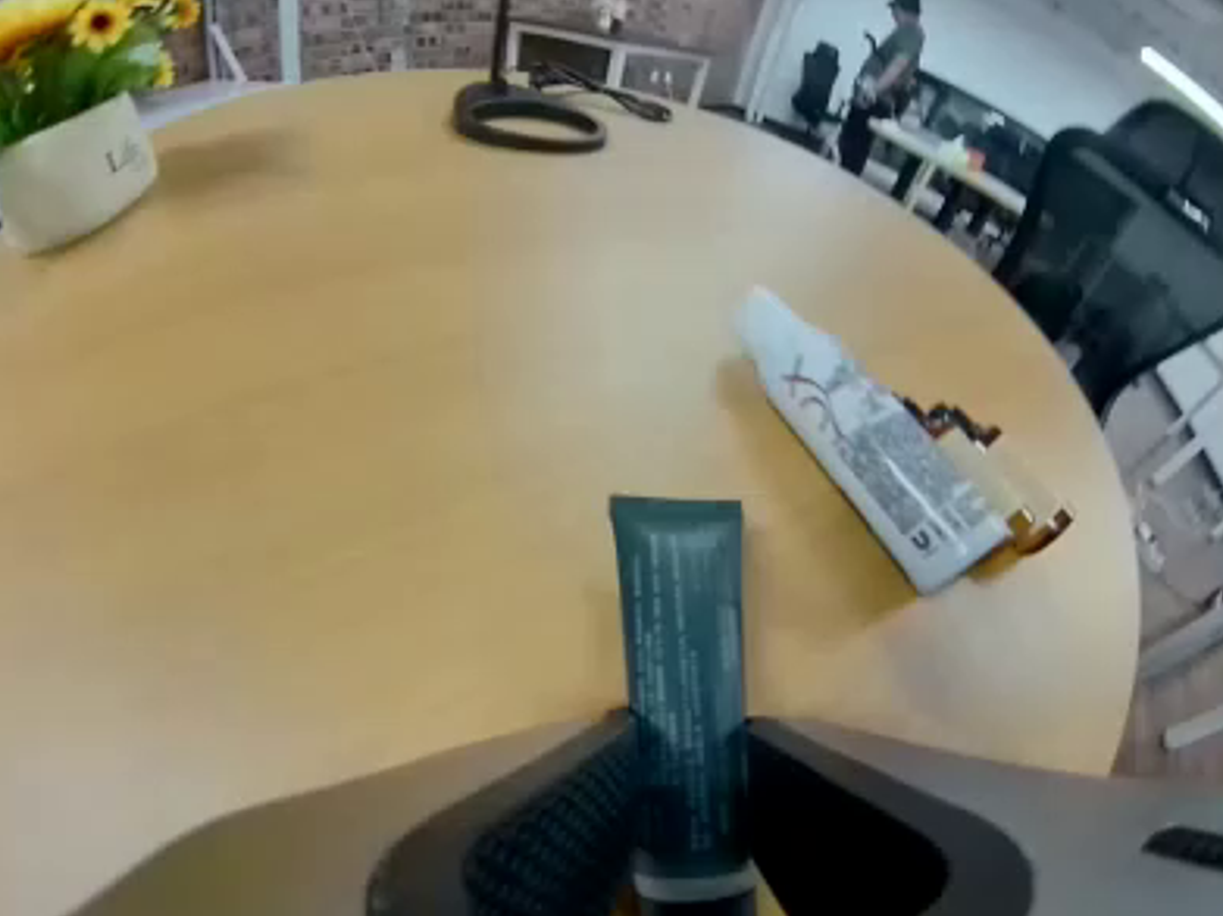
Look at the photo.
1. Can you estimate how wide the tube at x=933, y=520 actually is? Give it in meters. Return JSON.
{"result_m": 0.040}
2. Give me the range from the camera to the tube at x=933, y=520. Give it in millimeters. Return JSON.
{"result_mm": 159}
